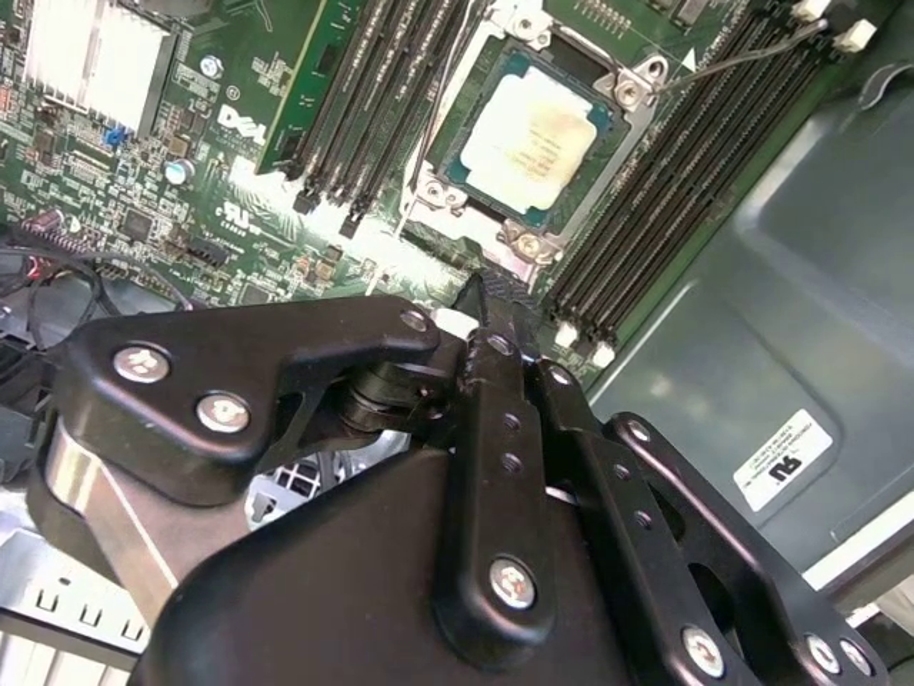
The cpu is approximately 0.044 m in width.
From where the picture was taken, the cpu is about 0.218 m away.
